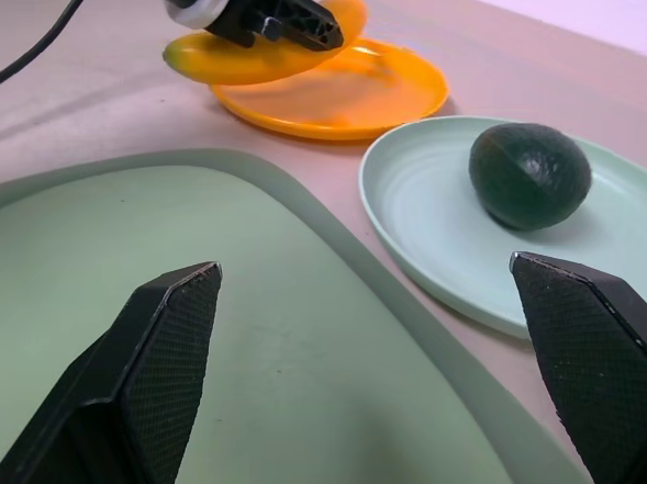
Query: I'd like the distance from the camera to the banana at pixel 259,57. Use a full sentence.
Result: By my estimate, the banana at pixel 259,57 is 11.9 in from the camera.
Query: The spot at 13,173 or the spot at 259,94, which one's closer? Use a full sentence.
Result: Weighing the spot at 259,94 against the spot at 13,173 for camera distance, the nearer is the spot at 13,173.
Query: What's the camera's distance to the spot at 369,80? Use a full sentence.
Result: The estimated depth of the spot at 369,80 from the camera is 16.2 in.
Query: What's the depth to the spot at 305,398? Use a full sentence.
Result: The spot at 305,398 is at a depth of 6.6 in.
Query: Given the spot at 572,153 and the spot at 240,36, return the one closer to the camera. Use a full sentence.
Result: Looking at the spot at 572,153 and the spot at 240,36, what sits nearer the lens is the spot at 572,153.
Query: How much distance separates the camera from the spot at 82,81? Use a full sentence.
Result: By my estimate, the spot at 82,81 is 14.5 in from the camera.
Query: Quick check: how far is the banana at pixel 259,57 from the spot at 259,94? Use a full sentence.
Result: The vector from the banana at pixel 259,57 to the spot at 259,94 has a length of 2.4 in.
